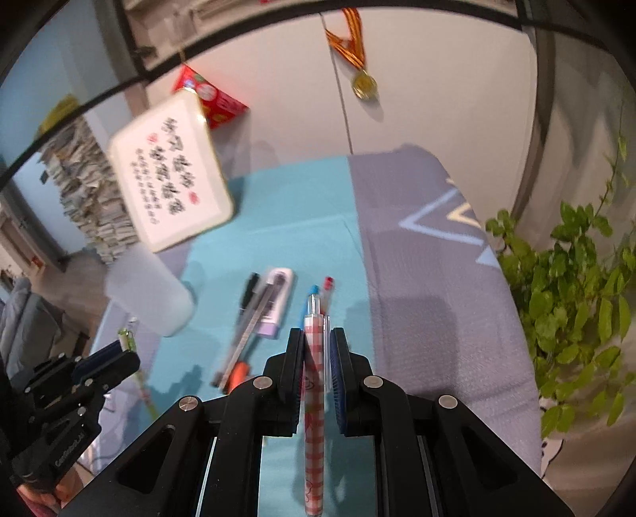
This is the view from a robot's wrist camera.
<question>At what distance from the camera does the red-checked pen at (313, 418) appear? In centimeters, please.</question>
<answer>10.3 cm</answer>
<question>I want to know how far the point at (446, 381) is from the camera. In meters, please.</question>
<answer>0.163 m</answer>
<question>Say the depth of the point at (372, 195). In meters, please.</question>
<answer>0.324 m</answer>
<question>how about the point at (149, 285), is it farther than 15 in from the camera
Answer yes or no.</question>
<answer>no</answer>
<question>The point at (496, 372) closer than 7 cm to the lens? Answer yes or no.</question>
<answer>no</answer>
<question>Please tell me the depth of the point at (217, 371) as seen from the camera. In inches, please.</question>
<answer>8.4 in</answer>
